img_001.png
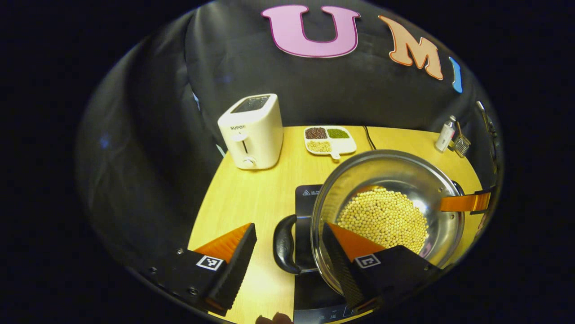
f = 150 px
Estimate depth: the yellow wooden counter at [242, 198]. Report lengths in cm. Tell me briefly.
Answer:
It's roughly 30.0 centimetres from the lens.
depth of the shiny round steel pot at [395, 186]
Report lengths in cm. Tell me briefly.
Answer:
20.4 centimetres, roughly.
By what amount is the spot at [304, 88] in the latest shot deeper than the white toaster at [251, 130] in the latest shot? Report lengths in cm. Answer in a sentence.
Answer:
The spot at [304, 88] in the latest shot is farther by 13.9 centimetres.
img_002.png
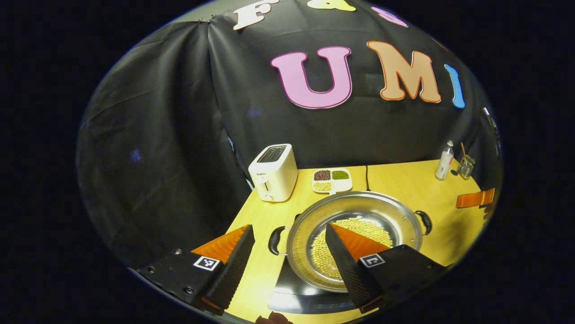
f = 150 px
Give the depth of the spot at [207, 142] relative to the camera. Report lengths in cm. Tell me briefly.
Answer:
58.6 centimetres.
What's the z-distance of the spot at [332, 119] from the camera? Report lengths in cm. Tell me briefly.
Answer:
I'd say 52.0 centimetres.
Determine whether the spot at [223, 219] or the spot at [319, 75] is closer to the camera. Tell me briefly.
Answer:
It looks like the spot at [319, 75] is nearer.
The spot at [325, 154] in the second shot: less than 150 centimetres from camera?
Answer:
yes
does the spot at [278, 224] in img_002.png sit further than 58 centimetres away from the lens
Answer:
no
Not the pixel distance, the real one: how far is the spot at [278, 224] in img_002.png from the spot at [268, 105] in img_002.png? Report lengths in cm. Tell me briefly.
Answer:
They're about 51.2 centimetres apart.
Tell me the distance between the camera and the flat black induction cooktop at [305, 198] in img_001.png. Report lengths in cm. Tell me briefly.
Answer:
About 24.3 centimetres.
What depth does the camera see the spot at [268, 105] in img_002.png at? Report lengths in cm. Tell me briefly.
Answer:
Somewhere near 54.9 centimetres.
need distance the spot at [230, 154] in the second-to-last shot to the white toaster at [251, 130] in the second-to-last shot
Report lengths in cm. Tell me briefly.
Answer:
It comes to 10.1 centimetres.
